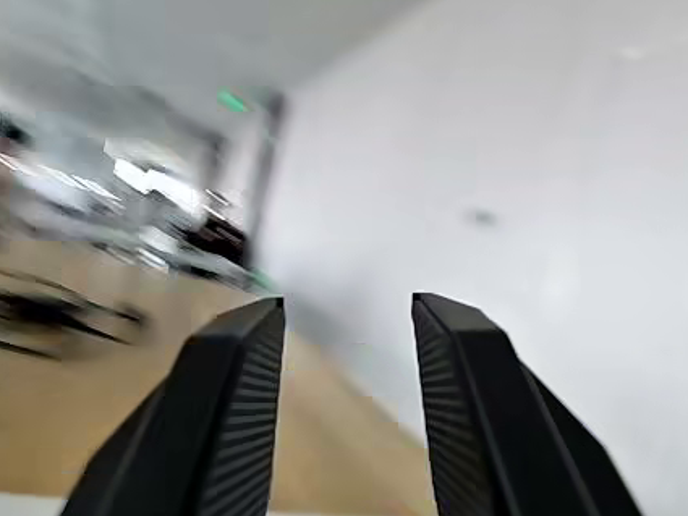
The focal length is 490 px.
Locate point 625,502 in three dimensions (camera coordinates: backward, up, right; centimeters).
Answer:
(-5.8, -2.9, 3.4)

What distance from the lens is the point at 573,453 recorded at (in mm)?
60

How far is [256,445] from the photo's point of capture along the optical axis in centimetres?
7.4

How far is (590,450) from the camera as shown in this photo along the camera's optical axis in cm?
6.1

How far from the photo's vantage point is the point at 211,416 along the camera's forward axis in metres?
0.06

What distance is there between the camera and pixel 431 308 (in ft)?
0.27

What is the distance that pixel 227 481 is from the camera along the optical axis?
6.4 centimetres

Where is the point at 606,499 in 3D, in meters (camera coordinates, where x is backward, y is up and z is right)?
(-0.057, -0.028, 0.031)

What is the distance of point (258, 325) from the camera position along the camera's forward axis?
0.259ft

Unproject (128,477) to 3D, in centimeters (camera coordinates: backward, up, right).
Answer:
(-5.8, -2.5, -2.5)

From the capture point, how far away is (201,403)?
0.07 m

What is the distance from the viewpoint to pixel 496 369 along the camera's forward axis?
66 mm
